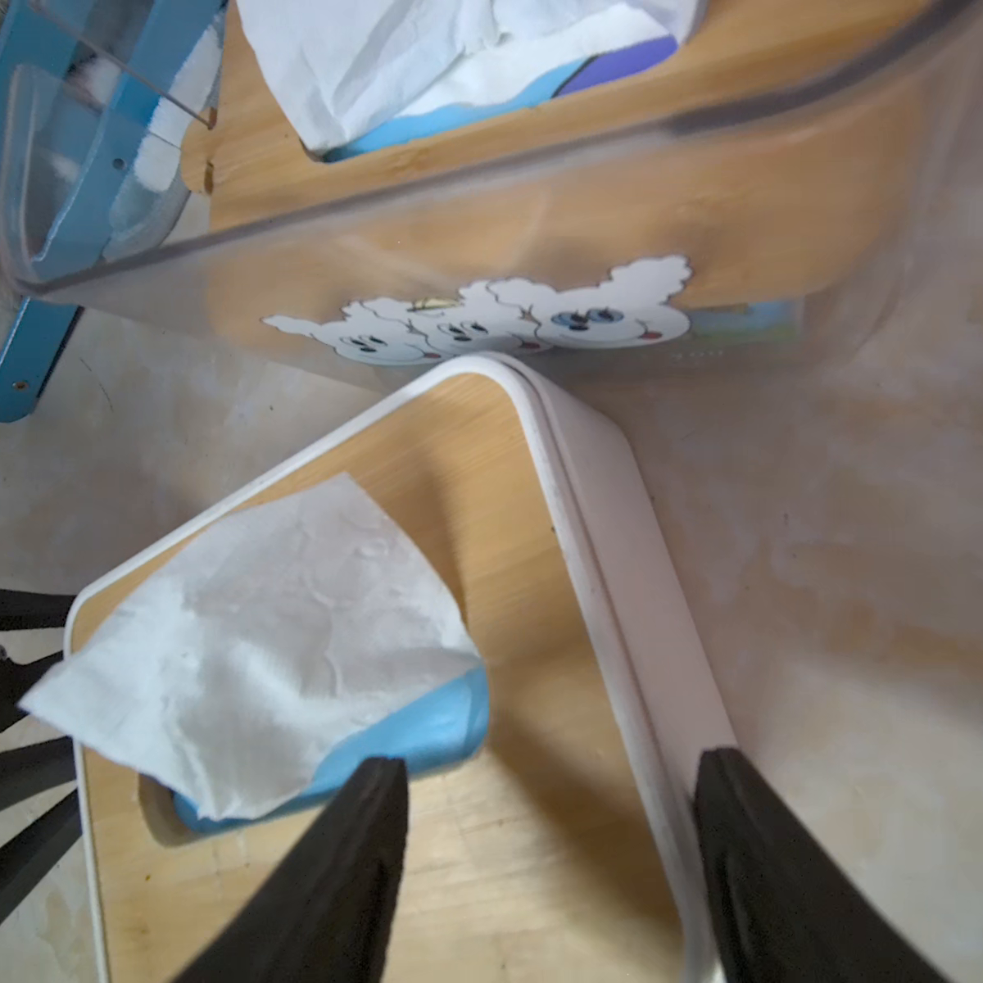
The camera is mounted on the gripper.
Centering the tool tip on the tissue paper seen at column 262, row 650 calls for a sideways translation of 5.3 cm left.
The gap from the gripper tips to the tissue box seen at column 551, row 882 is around 1.7 cm.
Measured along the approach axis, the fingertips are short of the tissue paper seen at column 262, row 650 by 1.6 cm.
